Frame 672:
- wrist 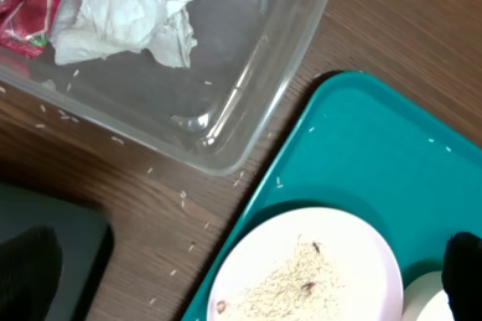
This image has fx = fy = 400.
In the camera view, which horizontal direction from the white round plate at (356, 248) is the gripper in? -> Left
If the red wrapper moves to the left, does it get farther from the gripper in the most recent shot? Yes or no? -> Yes
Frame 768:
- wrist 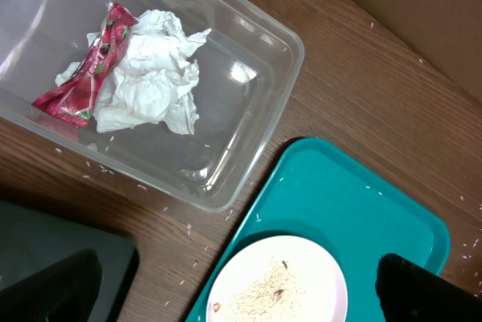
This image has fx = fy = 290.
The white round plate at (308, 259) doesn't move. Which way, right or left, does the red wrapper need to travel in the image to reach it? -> Right
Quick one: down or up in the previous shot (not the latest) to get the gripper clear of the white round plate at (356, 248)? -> Up
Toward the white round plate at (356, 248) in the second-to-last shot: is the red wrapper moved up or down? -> Down
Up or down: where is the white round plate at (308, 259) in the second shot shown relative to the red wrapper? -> Down
